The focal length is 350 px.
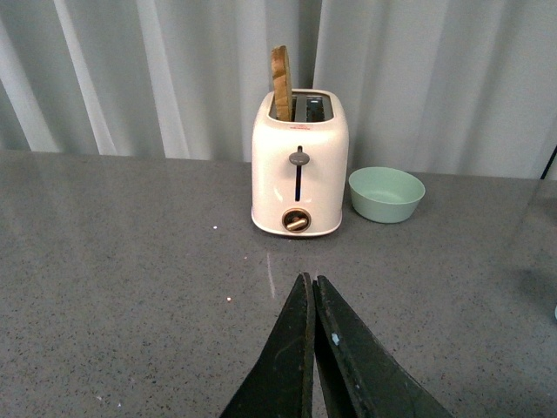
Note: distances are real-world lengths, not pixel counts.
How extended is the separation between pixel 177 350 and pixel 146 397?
0.171 ft

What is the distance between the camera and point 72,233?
0.52 m

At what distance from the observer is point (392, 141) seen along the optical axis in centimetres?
68.0

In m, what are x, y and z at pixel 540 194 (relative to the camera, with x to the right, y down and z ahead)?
(0.487, -0.036, 0.638)

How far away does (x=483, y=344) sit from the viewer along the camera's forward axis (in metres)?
0.36

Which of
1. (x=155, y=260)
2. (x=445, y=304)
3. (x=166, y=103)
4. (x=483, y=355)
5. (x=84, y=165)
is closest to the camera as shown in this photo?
(x=483, y=355)

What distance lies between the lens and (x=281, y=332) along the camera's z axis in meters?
0.07

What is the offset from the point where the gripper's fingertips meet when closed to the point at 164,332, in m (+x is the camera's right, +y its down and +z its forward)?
(-0.130, 0.106, 0.269)

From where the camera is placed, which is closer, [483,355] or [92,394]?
[92,394]

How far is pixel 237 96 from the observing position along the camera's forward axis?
2.203ft

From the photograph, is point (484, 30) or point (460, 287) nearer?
point (460, 287)

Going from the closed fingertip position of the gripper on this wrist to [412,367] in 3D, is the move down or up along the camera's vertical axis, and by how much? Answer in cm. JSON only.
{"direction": "down", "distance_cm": 12.9}

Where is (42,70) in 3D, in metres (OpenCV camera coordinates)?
(-0.464, -0.281, 0.677)

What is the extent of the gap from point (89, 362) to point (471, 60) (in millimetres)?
708

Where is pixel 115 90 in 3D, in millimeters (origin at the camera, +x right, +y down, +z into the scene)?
(-321, -243, 679)

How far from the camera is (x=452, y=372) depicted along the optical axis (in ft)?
1.09

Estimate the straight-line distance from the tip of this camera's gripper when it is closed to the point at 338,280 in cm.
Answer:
35.1

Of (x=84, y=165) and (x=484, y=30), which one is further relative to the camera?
(x=84, y=165)

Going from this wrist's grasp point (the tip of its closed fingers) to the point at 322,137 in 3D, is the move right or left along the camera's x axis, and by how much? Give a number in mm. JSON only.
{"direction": "right", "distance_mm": 45}

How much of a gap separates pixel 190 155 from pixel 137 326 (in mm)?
436

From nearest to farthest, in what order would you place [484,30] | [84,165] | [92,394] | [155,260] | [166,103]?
[92,394], [155,260], [484,30], [166,103], [84,165]

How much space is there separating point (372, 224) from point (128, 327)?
1.215 ft

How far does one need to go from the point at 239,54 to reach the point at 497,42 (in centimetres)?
43.3

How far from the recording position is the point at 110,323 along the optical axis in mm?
381

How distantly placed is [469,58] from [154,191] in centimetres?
60.1

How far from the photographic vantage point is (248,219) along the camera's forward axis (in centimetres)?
55.4

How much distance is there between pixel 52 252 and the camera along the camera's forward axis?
48.5 cm
